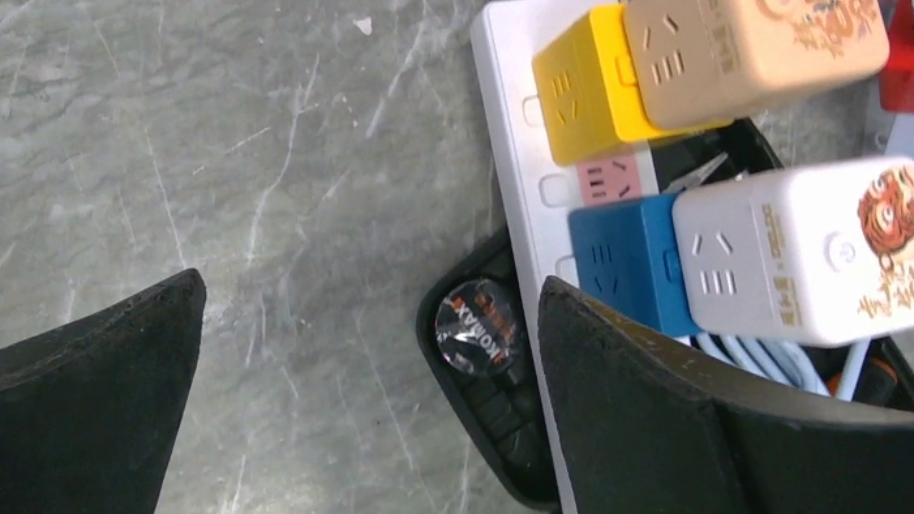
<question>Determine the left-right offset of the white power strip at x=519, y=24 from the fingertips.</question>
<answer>2.7 inches to the right</answer>
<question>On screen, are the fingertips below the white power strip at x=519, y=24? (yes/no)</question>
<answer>Yes</answer>
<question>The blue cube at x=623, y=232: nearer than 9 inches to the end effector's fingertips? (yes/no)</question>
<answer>Yes</answer>
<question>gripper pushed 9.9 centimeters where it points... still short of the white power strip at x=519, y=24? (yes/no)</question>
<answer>Yes</answer>
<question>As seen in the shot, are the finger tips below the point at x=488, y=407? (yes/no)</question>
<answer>No</answer>
